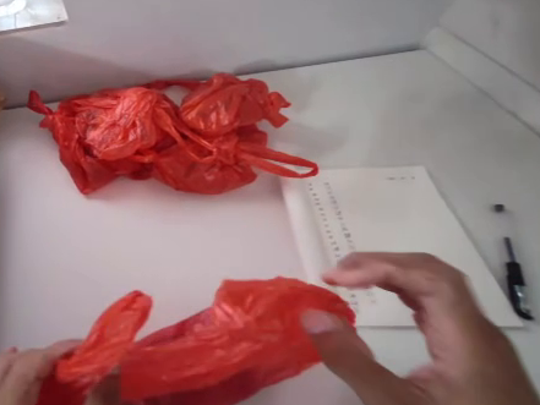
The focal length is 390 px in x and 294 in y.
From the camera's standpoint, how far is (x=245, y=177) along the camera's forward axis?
1.503ft

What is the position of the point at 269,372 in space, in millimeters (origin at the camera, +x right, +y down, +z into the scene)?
(-6, 183, 367)

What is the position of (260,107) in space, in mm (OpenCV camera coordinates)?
(-8, -147, 465)

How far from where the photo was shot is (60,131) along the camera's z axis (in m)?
0.392

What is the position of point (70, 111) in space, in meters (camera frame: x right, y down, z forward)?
(-0.245, -0.152, 0.435)

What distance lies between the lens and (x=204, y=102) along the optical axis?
1.411 feet

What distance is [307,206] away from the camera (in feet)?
1.543

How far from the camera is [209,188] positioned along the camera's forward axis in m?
0.447

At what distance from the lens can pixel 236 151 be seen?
0.433 metres

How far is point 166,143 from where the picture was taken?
1.387 ft

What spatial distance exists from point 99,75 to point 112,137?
17.9cm

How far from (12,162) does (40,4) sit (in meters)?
0.276

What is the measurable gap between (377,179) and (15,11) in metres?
0.516

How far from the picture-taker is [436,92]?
639mm

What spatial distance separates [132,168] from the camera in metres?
0.443
